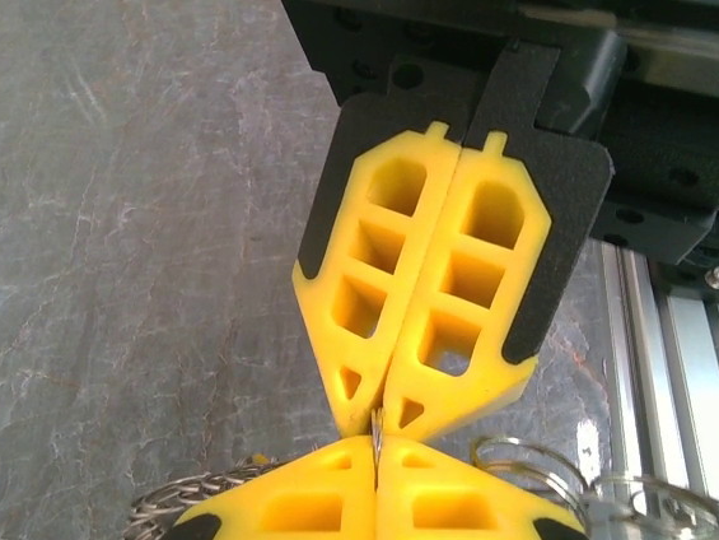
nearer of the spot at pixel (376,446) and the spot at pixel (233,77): spot at pixel (376,446)
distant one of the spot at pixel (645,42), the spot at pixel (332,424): spot at pixel (332,424)
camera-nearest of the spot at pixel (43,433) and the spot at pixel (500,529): spot at pixel (500,529)
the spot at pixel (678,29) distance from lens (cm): 8.9
